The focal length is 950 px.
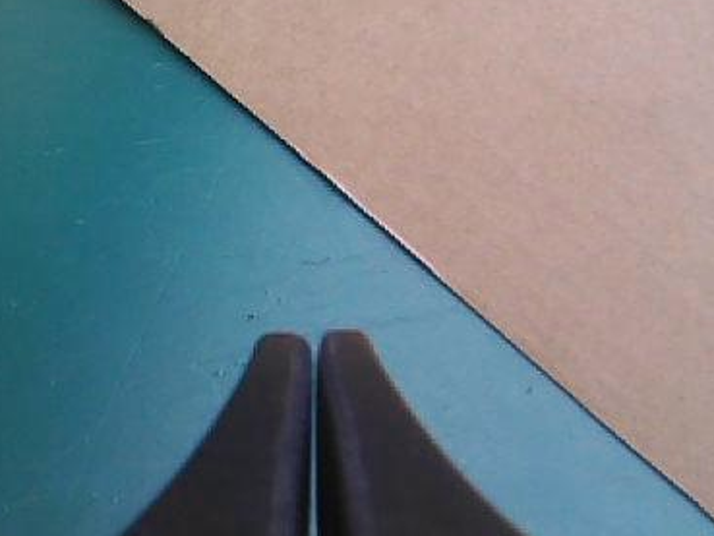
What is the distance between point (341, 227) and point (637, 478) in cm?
8.7

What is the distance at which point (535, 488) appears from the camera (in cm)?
22.1

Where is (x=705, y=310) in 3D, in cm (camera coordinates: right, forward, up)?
(8.1, 23.5, -0.9)

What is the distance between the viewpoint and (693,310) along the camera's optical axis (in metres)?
0.23

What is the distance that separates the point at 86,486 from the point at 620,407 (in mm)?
121

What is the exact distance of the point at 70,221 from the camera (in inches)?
9.41

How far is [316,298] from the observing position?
0.23m

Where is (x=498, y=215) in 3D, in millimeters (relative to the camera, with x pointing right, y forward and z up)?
(35, 242, 13)

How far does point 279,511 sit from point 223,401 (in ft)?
0.48

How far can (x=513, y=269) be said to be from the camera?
0.24 meters

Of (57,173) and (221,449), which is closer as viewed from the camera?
(221,449)

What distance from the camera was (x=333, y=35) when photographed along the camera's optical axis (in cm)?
25.9

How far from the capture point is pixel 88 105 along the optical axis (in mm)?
251

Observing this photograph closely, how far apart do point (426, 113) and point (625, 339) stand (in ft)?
0.24

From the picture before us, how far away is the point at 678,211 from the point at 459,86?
6.3 centimetres

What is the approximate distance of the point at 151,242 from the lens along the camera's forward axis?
0.780 feet

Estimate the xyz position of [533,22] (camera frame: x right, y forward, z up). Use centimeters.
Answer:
(4.9, 26.1, 6.8)

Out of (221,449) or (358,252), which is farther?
(358,252)

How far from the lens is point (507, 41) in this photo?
0.26m

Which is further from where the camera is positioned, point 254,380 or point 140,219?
point 140,219

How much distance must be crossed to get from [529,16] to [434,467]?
0.645 ft
